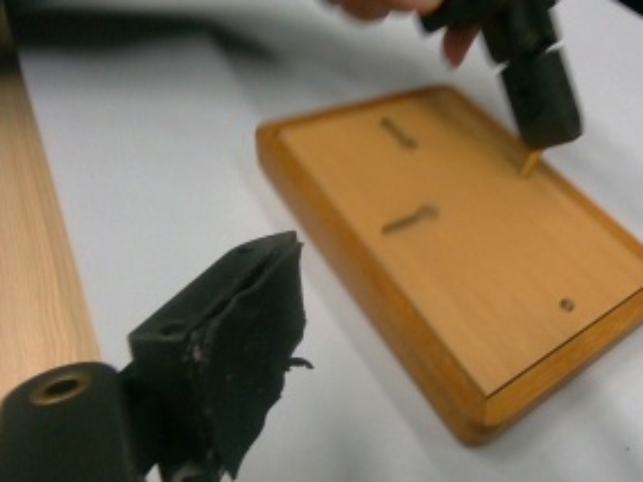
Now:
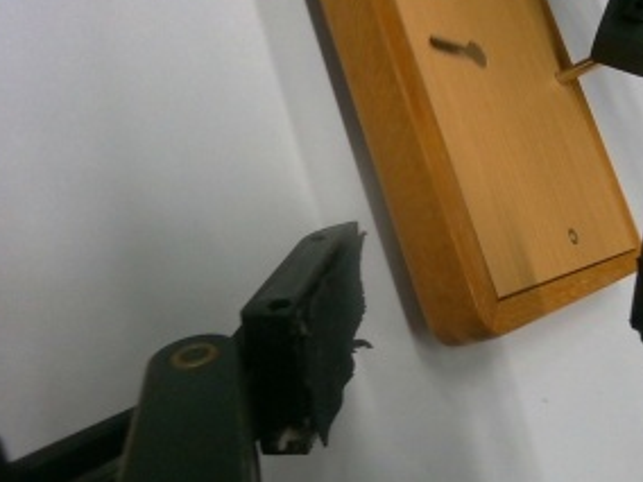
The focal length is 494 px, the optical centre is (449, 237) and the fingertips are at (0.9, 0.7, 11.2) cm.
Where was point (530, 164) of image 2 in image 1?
[504, 264]
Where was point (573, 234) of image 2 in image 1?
[567, 302]
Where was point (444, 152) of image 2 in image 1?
[411, 307]
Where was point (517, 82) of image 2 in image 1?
[475, 208]
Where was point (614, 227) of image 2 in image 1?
[623, 269]
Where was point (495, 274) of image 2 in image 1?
[479, 378]
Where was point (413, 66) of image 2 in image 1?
[370, 260]
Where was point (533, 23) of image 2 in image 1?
[479, 153]
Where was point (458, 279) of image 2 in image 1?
[447, 396]
